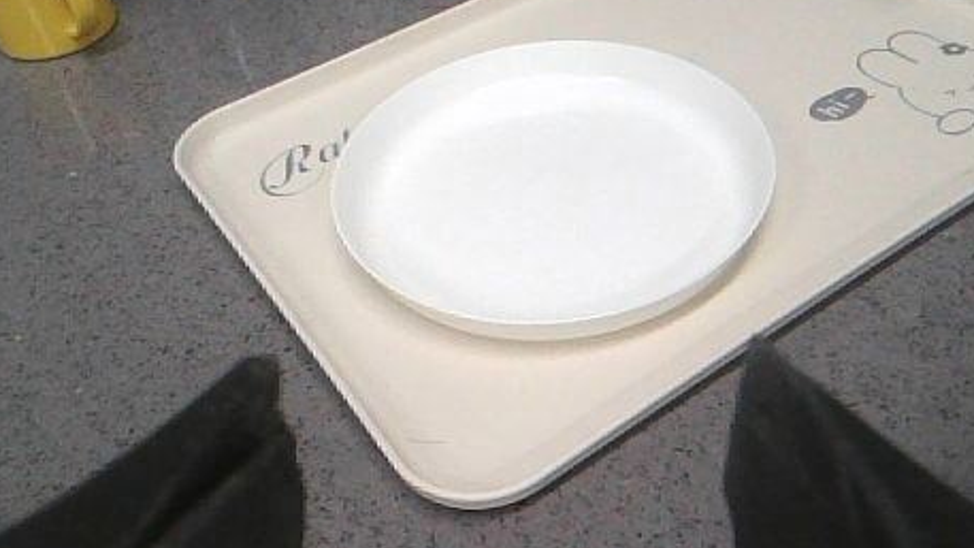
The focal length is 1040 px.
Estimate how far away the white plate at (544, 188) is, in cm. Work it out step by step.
Real span: about 18.0 cm
Edge pixels: (333, 189), (770, 189)
Apparent span = 770 - 333 = 437 px
Distance from the camera = focal length * real span / apparent span = 1040 * 18.0 / 437 = 42.8 cm
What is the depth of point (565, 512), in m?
0.33
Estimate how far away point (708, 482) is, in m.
0.34
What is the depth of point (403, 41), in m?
0.55
